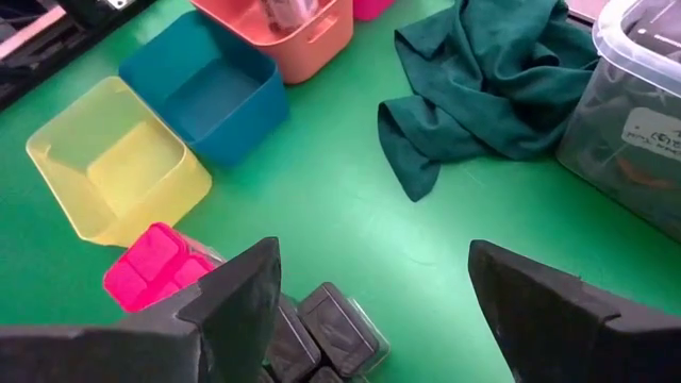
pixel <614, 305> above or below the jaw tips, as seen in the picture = below
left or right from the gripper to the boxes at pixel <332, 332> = left
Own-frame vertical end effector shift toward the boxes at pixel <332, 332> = down
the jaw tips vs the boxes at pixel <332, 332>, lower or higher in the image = higher
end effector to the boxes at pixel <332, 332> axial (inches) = 3.3
